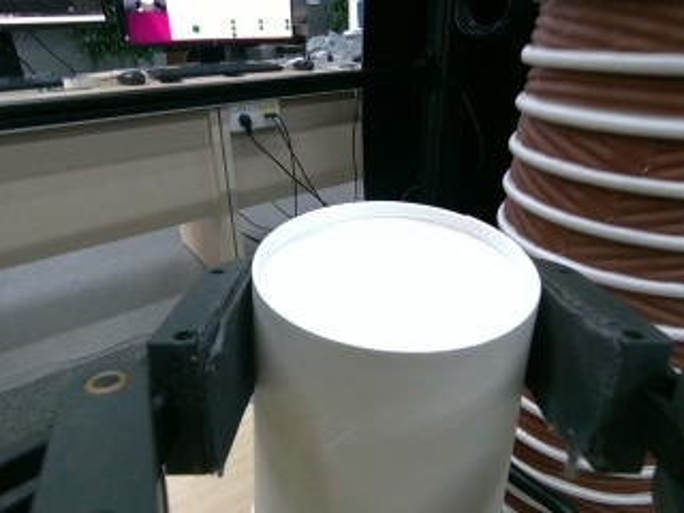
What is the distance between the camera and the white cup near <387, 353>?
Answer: 7.2 cm
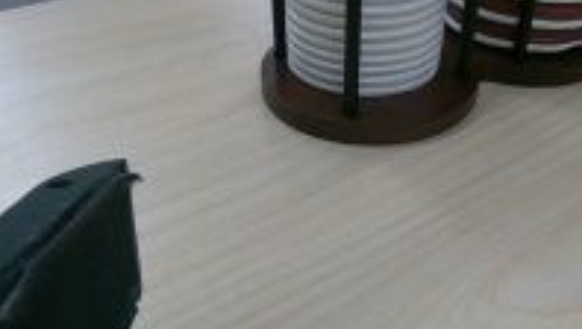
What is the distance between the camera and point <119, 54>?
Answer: 35.7 cm
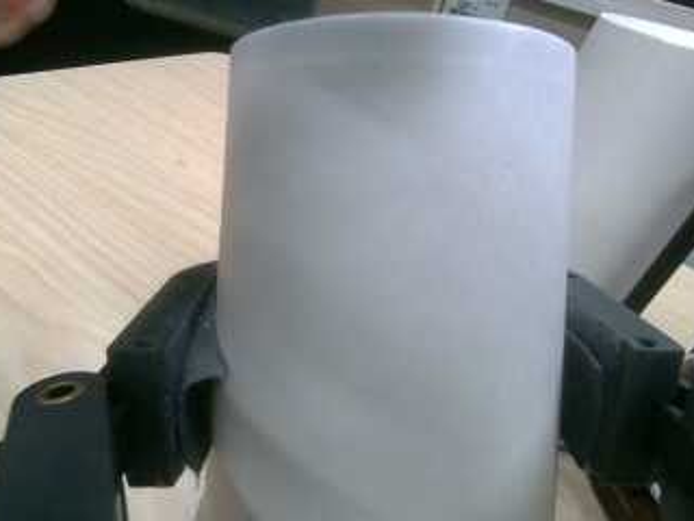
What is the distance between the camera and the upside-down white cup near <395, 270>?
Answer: 5.1 cm
